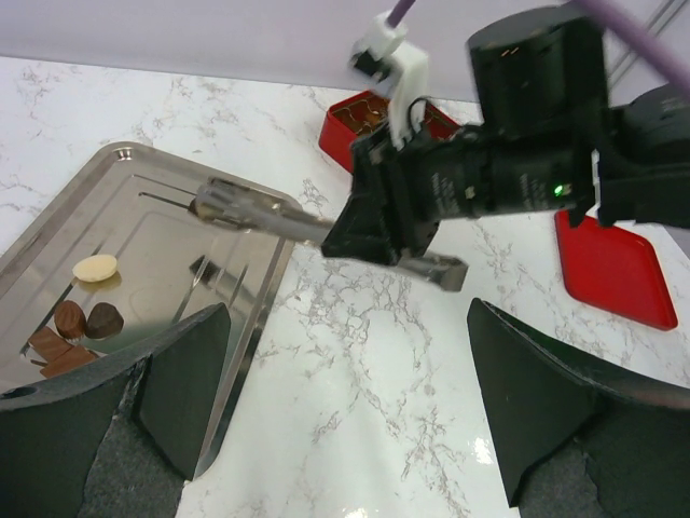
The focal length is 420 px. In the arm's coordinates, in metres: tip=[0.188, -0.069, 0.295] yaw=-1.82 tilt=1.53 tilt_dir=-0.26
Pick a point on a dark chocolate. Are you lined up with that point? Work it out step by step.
Dark chocolate: pixel (44, 340)
Where the gripper would land, going straight down: (261, 472)
Offset right in the picture ≈ -0.202 m
Offset up in the picture ≈ 0.091 m
Picture right, in the arm's axes = (cos(yaw), sin(yaw)) = (cos(-1.82), sin(-1.82)) = (-0.247, -0.969)
Picture up, in the arm's axes = (-sin(yaw), cos(yaw)) = (0.969, -0.247)
Move = offset right × picture right + offset up × picture up = -0.202 × (-0.247, -0.969) + 0.091 × (0.969, -0.247) = (0.138, 0.173) m
New position = tip + move = (0.188, -0.069) + (0.138, 0.173) = (0.326, 0.104) m
Length of the move = √(0.138² + 0.173²) = 0.221 m
Lined up (within 0.02 m)? 0.221 ≥ 0.02, so no
